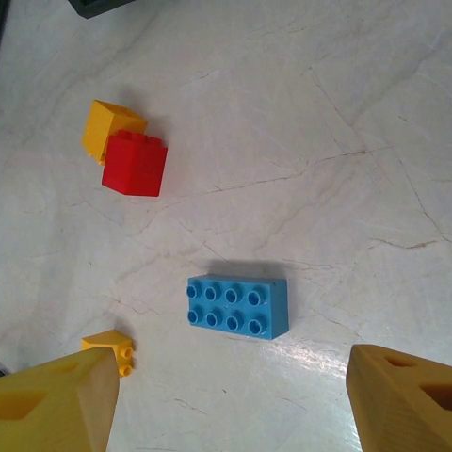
What's the minimum gripper opening that fits around the long blue lego?
About 3.4 centimeters
